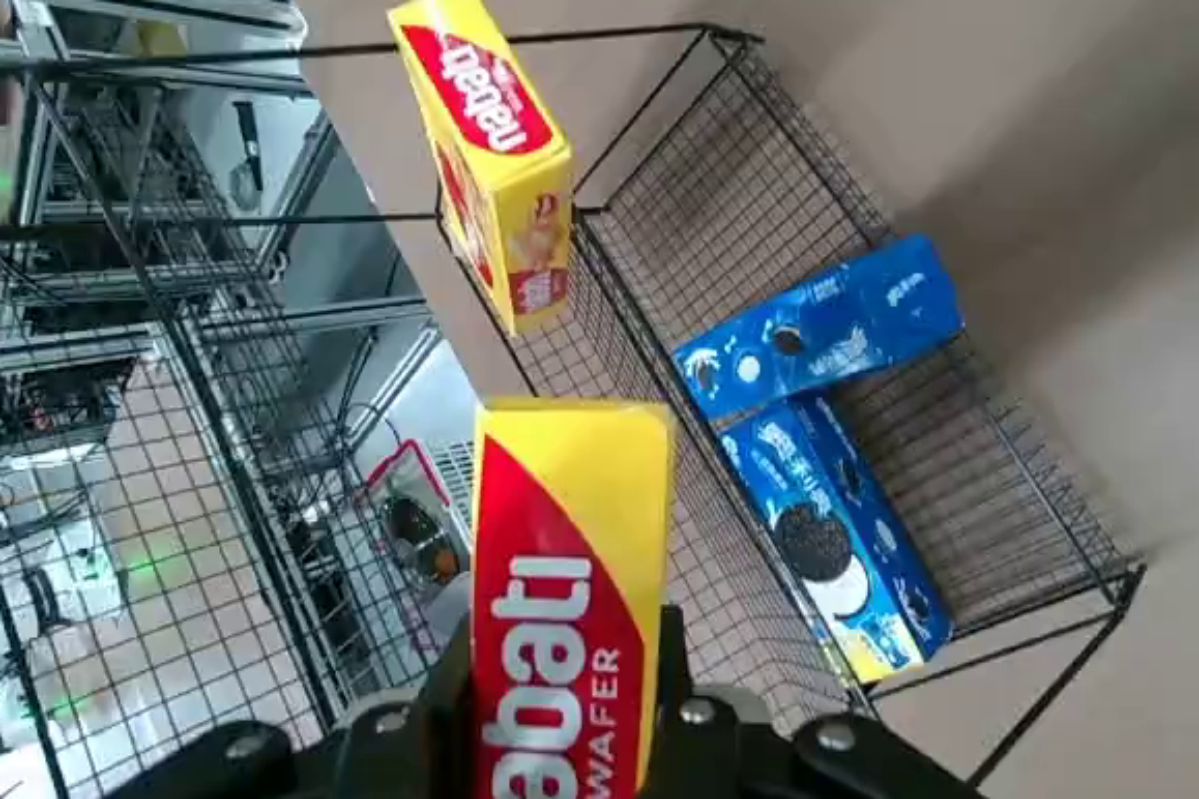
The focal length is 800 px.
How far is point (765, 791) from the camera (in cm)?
9.9
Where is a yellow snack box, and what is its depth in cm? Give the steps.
Location: (572, 475)
Edge pixels: (470, 623), (657, 629)
Span in the image = √((657 − 470)² + (629 − 623)²) = 187 px
Real span ≈ 2.9 cm
Depth = focal length × real span ÷ span in the image = 800 × 2.9 ÷ 187 = 12.4 cm
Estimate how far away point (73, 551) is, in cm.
159.7
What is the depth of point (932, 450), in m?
0.496
